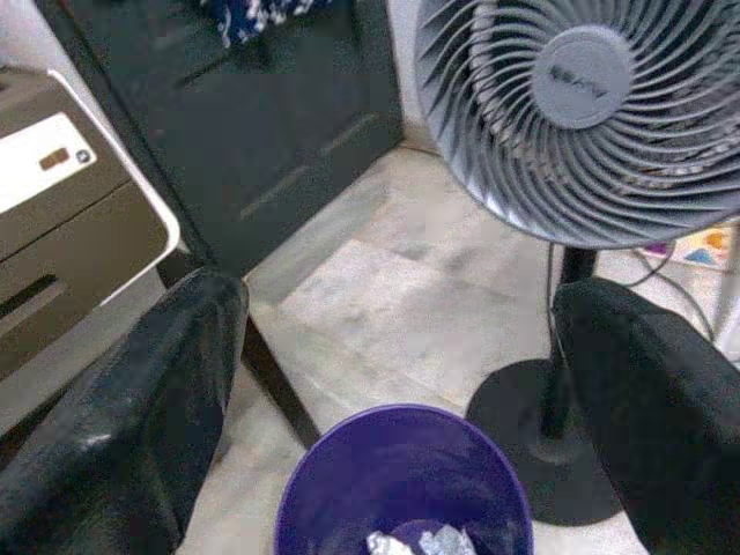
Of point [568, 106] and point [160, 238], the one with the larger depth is point [160, 238].
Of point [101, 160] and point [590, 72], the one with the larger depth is point [101, 160].
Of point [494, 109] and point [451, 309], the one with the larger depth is point [451, 309].
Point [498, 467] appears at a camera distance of 520 millimetres.
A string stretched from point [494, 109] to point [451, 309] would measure 707 millimetres.
